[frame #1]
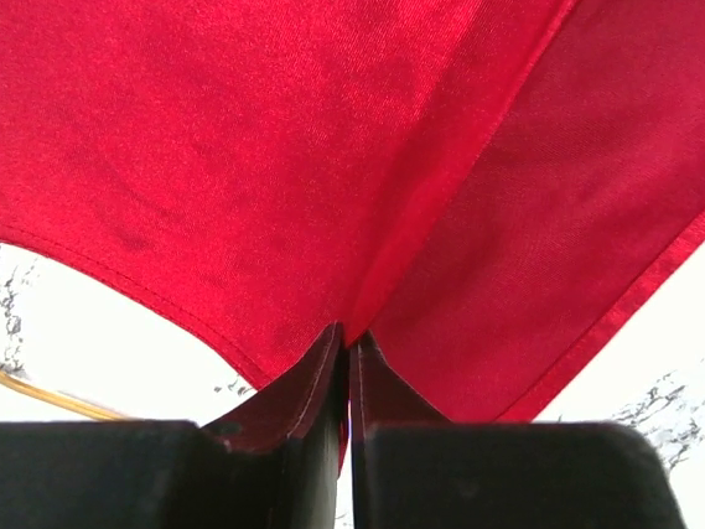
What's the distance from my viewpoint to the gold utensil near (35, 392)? Close to 20.3 centimetres.
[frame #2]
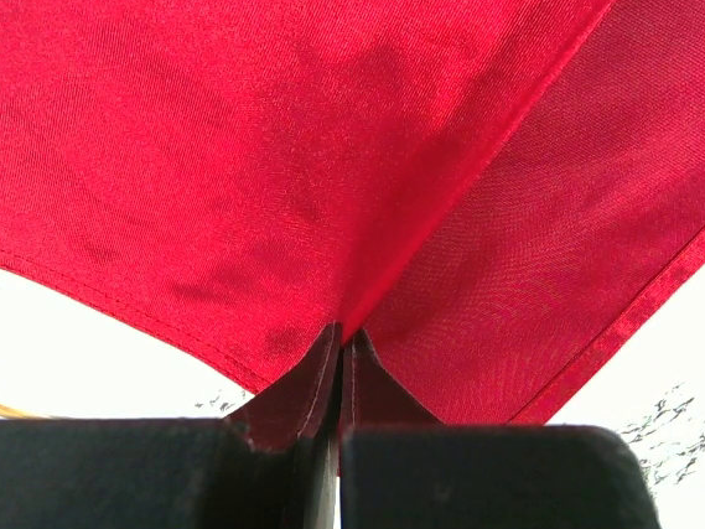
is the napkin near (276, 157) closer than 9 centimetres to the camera no
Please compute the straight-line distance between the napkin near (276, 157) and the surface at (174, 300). Roughly 6.2 centimetres.
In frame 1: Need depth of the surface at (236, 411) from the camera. The depth is 8.3 centimetres.
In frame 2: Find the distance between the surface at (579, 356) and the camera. 15.4 centimetres from the camera.
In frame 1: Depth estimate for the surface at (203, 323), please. Approximately 17.9 centimetres.
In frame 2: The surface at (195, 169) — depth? Approximately 14.6 centimetres.
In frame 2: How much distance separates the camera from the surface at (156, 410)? Approximately 18.4 centimetres.
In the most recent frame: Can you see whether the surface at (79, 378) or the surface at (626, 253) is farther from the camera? The surface at (79, 378) is deeper.
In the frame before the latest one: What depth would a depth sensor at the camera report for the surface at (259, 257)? Approximately 16.6 centimetres.
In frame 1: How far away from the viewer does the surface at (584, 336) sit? The depth is 16.2 centimetres.
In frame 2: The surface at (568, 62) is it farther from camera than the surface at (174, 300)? no
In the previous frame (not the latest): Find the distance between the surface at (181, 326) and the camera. Estimated at 18.1 centimetres.
